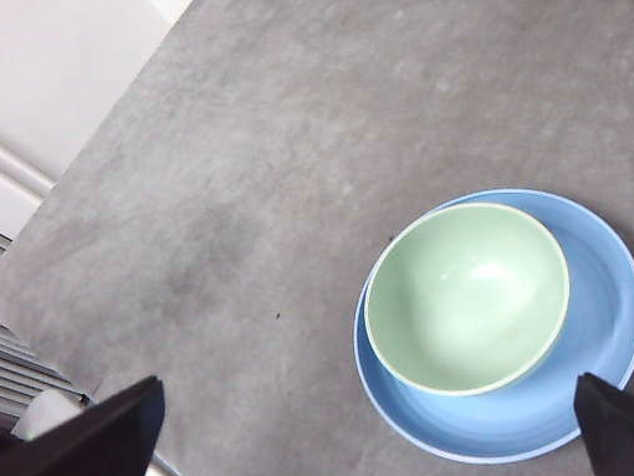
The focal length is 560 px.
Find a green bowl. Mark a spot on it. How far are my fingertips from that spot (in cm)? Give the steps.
Where the fingertips would meet: at (373, 392), depth: about 12.3 cm
Green bowl: at (468, 300), depth: about 41.6 cm
Ahead = object depth - fingertip depth = 41.6 - 12.3 = 29.3 cm
Right of the fingertips: about 7.3 cm
Down from the fingertips: about 0.2 cm
Straight-line distance = sqrt(ahead^2 + right^2 + down^2) = sqrt(29.3^2 + 7.3^2 + 0.2^2) = 30.2 cm
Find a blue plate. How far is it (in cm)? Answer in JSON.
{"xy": [510, 424], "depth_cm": 36.1}
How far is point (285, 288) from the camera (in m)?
0.50
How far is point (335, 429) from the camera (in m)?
0.42
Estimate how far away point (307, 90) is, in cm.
62.6
